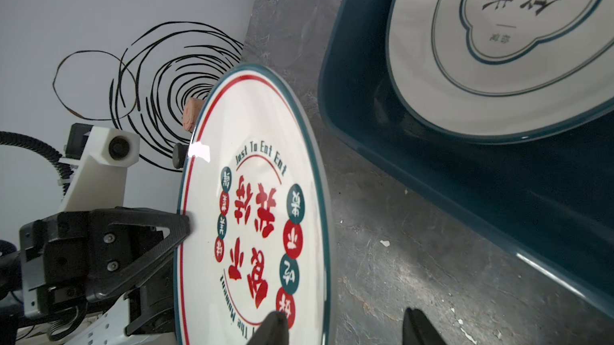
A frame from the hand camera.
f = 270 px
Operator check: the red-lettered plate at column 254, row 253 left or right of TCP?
left
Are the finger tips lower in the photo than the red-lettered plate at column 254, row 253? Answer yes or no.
yes
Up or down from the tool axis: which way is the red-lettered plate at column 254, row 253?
down
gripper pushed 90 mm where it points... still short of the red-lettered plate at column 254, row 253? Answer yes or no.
no
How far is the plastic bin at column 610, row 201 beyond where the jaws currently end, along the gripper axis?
7.2 cm
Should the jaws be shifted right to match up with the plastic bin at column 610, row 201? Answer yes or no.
yes
